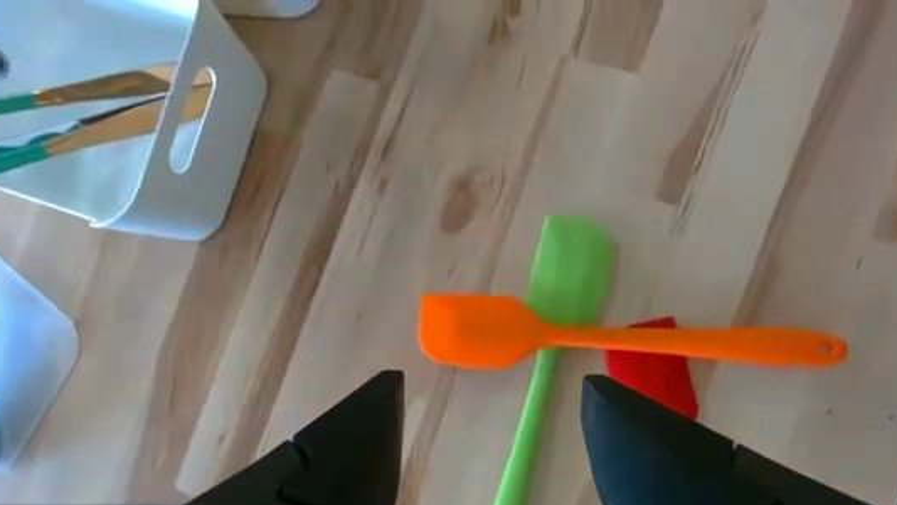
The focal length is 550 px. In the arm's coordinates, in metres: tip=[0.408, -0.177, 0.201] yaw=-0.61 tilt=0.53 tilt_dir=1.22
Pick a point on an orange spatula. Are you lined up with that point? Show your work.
Orange spatula: at (620, 337)
Going straight down, the gripper lands at: (511, 398)
Gap right in the image ≈ 0.055 m
Gap up in the image ≈ 0.030 m
Image right, in the arm's axes = (cos(yaw), sin(yaw)) = (cos(-0.61), sin(-0.61)) = (0.820, -0.573)
Image up, in the arm's axes = (-sin(yaw), cos(yaw)) = (0.573, 0.820)
Move = gap right · image right + gap up · image up = 0.055 · (0.820, -0.573) + 0.030 · (0.573, 0.820) = (0.062, -0.007) m
New position = tip + move = (0.408, -0.177) + (0.062, -0.007) = (0.470, -0.184) m
Length of the move = √(0.062² + (-0.007)²) = 0.062 m
Lined up (within 0.02 m)? 0.062 ≥ 0.02, so no
